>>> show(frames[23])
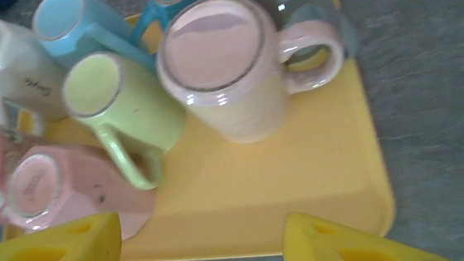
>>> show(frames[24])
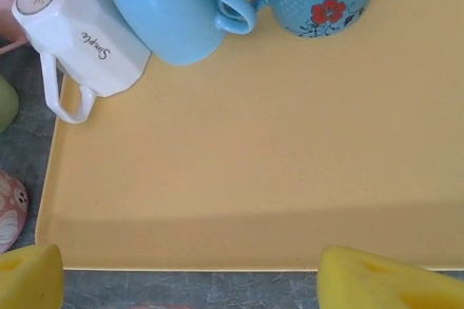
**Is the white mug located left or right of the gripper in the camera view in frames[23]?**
left

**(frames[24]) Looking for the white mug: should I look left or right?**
left

